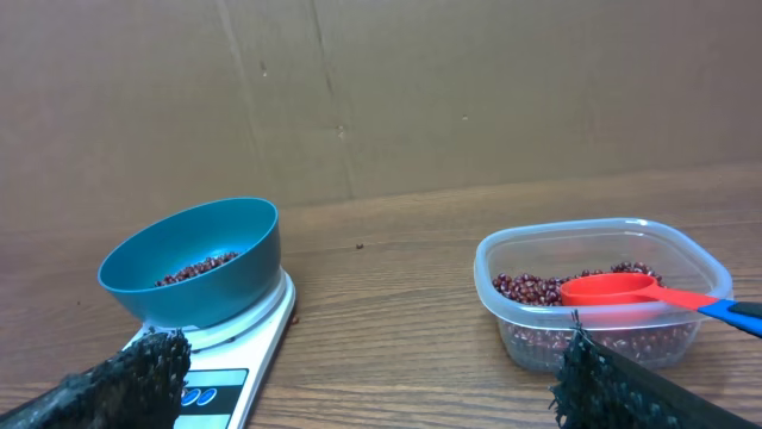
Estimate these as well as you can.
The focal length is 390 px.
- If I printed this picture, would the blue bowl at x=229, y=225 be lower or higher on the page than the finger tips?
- higher
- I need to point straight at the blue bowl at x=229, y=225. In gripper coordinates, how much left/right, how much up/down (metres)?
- 0.175 m left; 0.129 m down
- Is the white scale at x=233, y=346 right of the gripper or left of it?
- left
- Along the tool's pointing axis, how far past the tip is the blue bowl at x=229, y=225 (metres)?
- 0.329 m
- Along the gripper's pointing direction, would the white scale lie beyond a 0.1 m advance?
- yes
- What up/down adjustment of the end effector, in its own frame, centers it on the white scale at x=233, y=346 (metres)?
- 0.179 m down
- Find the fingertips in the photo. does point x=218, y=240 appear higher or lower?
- higher
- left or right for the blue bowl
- left
